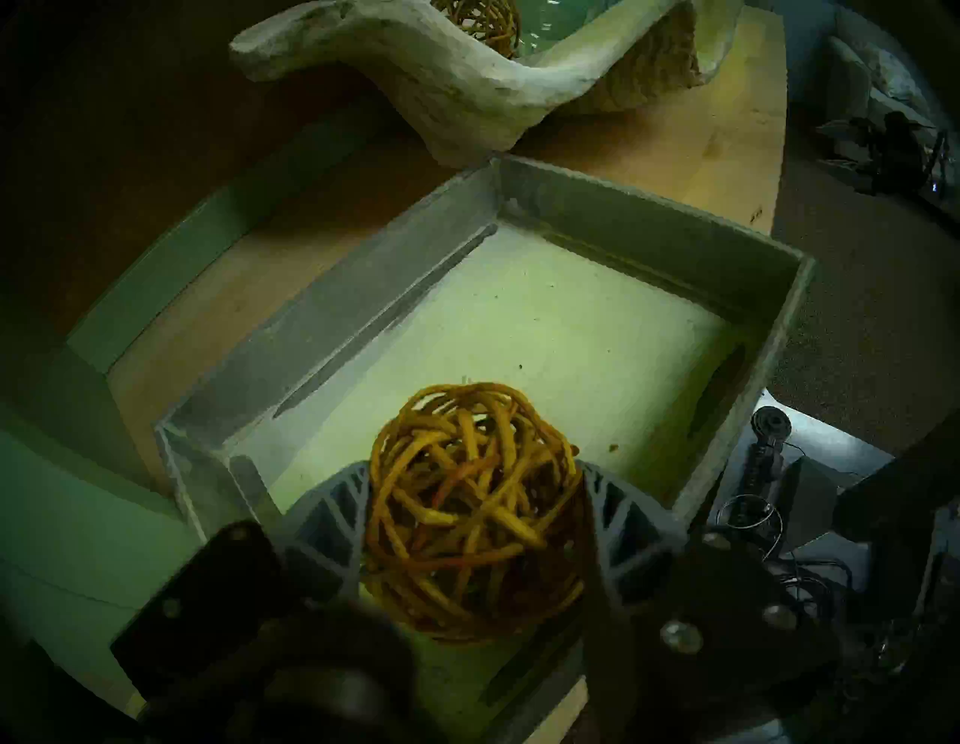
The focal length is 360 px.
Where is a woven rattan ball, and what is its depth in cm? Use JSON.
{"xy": [474, 520], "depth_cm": 9.9}
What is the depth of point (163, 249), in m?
0.297
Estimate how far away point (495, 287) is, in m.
0.236
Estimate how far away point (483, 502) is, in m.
0.101
